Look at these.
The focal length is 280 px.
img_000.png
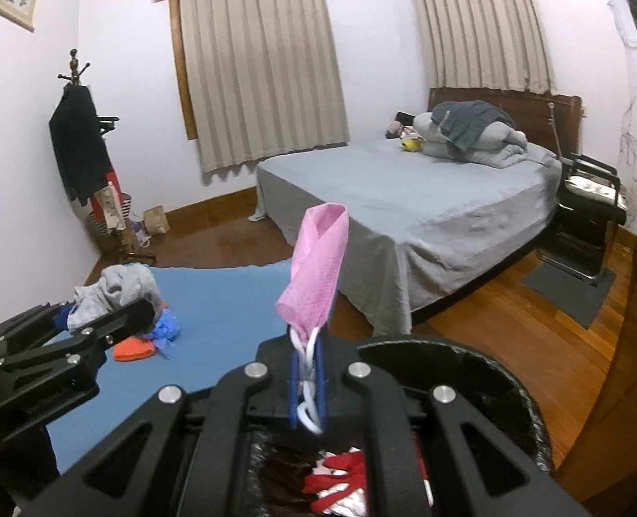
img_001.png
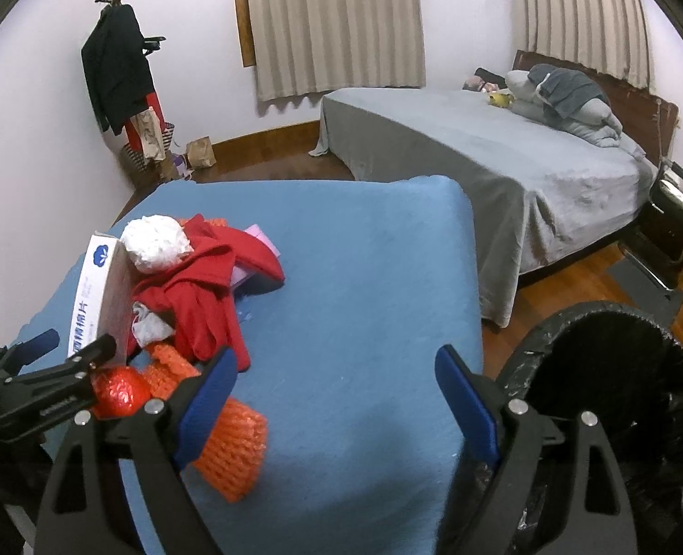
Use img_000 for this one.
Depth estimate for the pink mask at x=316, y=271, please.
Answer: 0.4 feet
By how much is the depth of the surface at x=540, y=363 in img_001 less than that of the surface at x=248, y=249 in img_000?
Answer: 5.6 feet
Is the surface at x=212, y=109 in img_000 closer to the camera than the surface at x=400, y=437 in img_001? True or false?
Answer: false
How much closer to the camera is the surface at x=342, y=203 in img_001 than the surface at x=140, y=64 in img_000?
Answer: 4.1 feet
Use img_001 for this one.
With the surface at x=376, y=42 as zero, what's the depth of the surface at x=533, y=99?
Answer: -2.2 feet
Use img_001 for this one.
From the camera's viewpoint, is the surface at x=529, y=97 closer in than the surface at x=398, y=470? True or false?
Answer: false
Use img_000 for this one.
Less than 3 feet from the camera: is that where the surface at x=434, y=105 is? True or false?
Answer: false
